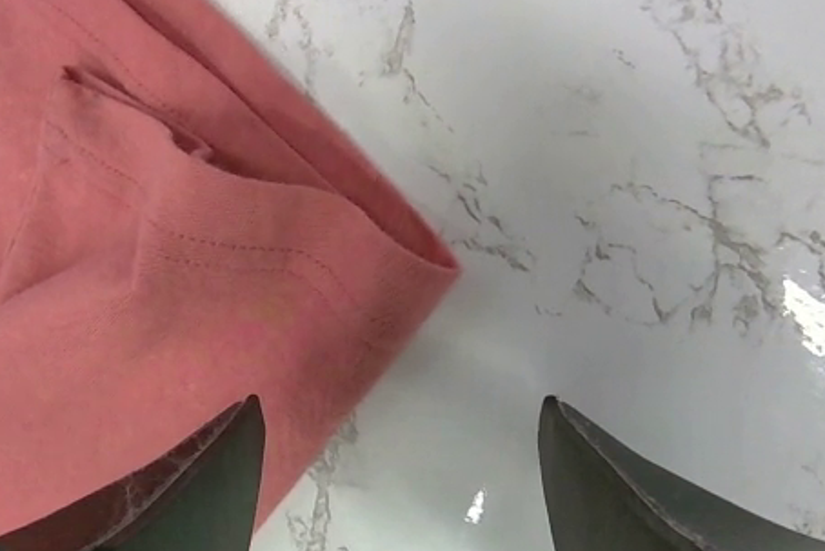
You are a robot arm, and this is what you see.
Measured along the approach axis, the fingertips are short of the cloth at pixel 108,233 by 58 mm.
The side offset from the fingertips to the cloth at pixel 108,233 works out to 77 mm left.
